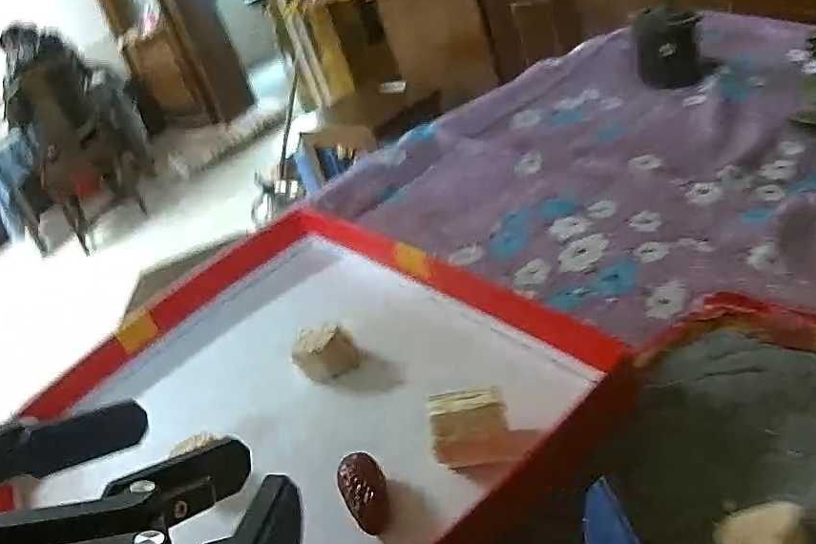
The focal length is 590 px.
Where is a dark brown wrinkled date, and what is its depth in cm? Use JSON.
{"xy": [363, 486], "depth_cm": 20.4}
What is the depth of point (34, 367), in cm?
194.6
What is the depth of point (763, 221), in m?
0.28
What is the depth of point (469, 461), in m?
0.20
